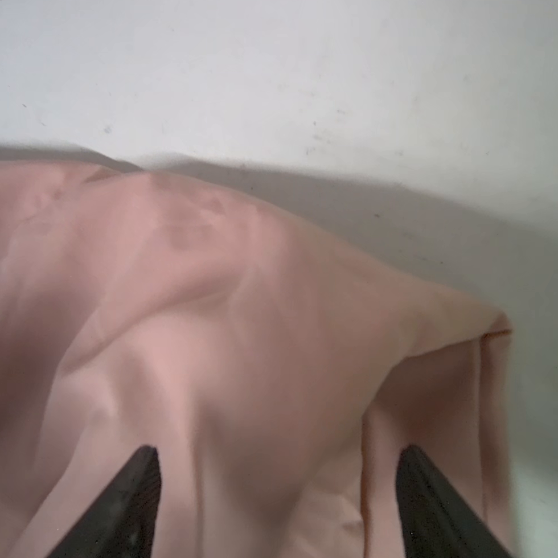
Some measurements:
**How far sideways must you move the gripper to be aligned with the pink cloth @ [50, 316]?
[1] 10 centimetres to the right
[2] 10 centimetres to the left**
[2] 10 centimetres to the left

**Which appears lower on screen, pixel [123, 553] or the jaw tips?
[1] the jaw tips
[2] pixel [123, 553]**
[2] pixel [123, 553]

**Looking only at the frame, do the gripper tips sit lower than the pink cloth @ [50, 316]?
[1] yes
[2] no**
[1] yes

